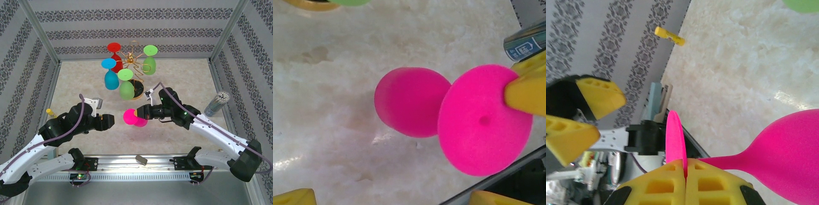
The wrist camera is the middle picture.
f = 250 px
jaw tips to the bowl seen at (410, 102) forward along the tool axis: 14 centimetres.
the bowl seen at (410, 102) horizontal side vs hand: Right.
